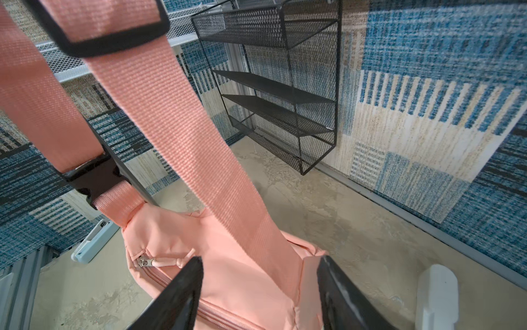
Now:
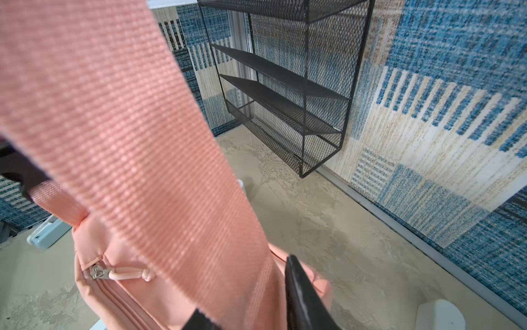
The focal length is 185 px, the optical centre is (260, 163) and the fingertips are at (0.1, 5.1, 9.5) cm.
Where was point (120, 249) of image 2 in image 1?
[157, 244]
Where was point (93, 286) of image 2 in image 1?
[141, 272]
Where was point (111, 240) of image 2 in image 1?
[151, 237]
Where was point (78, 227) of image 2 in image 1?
[126, 228]
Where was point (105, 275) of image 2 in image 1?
[149, 263]
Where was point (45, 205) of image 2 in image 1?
[105, 211]
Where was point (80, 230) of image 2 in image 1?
[128, 230]
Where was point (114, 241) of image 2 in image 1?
[152, 237]
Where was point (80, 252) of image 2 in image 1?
[129, 247]
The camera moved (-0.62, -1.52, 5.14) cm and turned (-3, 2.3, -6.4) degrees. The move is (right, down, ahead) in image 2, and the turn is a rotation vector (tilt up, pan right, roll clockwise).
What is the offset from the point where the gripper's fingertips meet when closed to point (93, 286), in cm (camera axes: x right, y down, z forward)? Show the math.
In image 1: (141, 272)
Lens distortion: small
Without the rotation = (141, 272) rotated by (3, -2.3, 6.4) degrees = (123, 248)
Shift in y = 248 - 286 = -38 px
Pixels from centre = 248 - 163 = 85 px
Depth = (focal length · move down - pixels from centre · move ahead) / shift = (185 · (-1.52) - 85 · 5.14) / (-38) = (-281.2 - 436.9) / (-38) = -718.1 / (-38) = 18.9 cm
Right of the camera ≈ -17.1 cm
Down from the camera ≈ 11.7 cm
Offset = (right, down, depth) - fingertips = (-17.1, 11.7, 18.9) - (0.1, 5.1, 9.5) = (-17.2, 6.6, 9.4) cm
Between the fingers? no
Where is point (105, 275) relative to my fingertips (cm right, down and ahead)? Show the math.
In image 1: (149, 263)
Lens distortion: small
Without the rotation = (149, 263) rotated by (3, -2.3, 6.4) degrees = (132, 240)
Shift in y = 240 - 275 = -35 px
Pixels from centre = 240 - 163 = 77 px
Depth = (focal length · move down - pixels from centre · move ahead) / shift = (185 · (-1.52) - 77 · 5.14) / (-35) = (-281.2 - 395.78) / (-35) = -676.98 / (-35) = 19.3 cm
Right of the camera ≈ -16.2 cm
Down from the camera ≈ 10.9 cm
Offset = (right, down, depth) - fingertips = (-16.2, 10.9, 19.3) - (0.1, 5.1, 9.5) = (-16.3, 5.8, 9.8) cm
Between the fingers? no
